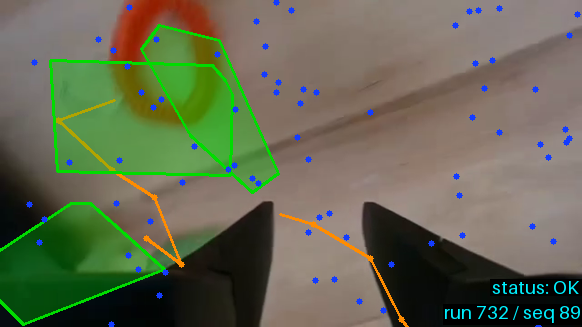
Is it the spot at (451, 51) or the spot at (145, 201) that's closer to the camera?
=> It looks like the spot at (451, 51) is nearer.
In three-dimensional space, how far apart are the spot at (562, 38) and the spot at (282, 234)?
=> The distance is about 15.5 centimetres.
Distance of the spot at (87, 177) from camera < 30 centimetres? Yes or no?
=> Yes
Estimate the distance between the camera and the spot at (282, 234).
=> The spot at (282, 234) sits about 16.5 centimetres away.
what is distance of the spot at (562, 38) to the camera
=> Approximately 12.0 centimetres.
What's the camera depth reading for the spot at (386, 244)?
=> Depth: 8.3 centimetres.
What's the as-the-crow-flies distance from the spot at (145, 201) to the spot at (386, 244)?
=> Roughly 13.0 centimetres.
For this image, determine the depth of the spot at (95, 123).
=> 14.1 centimetres, roughly.
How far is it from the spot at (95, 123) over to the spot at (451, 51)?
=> Close to 16.5 centimetres.
